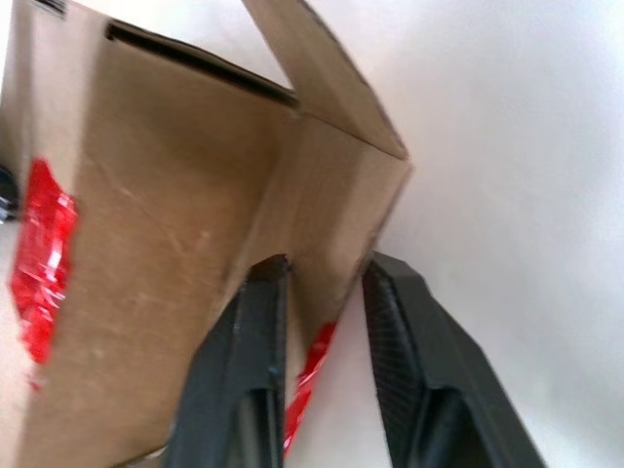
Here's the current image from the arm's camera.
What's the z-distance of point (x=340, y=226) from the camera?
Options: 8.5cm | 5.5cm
8.5cm

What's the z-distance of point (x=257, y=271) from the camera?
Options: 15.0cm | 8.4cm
8.4cm

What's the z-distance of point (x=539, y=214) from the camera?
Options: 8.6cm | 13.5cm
8.6cm

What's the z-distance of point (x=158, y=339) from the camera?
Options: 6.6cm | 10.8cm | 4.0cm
10.8cm

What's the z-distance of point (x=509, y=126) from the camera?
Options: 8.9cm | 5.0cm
8.9cm

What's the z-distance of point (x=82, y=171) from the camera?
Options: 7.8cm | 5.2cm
7.8cm

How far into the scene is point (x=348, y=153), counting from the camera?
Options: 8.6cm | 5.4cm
8.6cm

